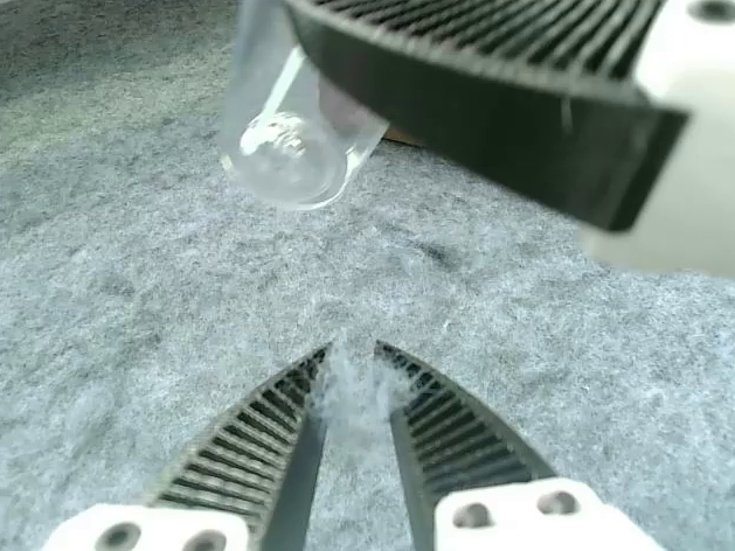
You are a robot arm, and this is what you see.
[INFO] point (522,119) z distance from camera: 6.2 cm.
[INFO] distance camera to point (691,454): 18.6 cm.
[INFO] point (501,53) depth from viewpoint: 6.5 cm.
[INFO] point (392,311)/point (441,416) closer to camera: Point (441,416).
